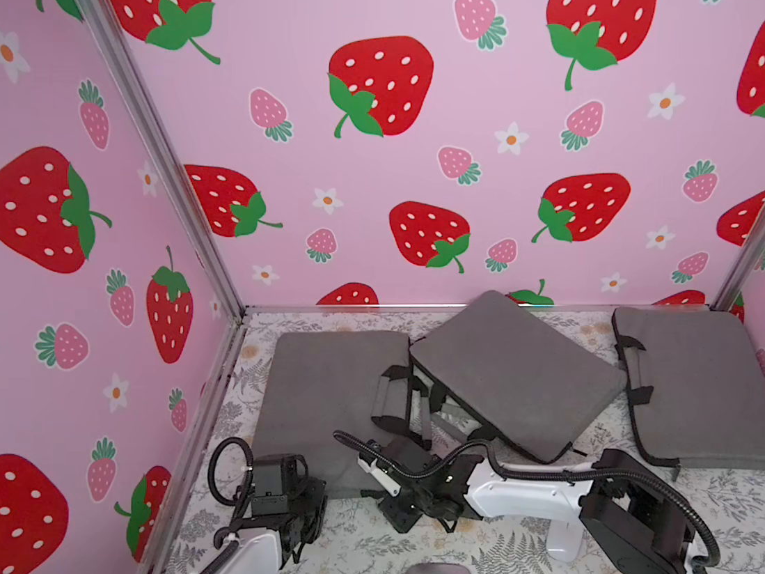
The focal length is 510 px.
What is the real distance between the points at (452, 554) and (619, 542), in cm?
43.1
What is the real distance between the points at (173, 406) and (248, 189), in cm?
45.9
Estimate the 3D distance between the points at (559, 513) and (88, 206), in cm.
81.1
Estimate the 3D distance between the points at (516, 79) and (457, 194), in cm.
24.2
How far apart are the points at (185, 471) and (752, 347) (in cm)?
123.1
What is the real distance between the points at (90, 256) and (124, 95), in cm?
29.2
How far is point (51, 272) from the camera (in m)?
0.700
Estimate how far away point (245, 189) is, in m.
1.027
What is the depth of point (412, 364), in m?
1.098
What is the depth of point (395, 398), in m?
1.026
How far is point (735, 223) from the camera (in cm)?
110.0
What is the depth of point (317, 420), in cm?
100.7
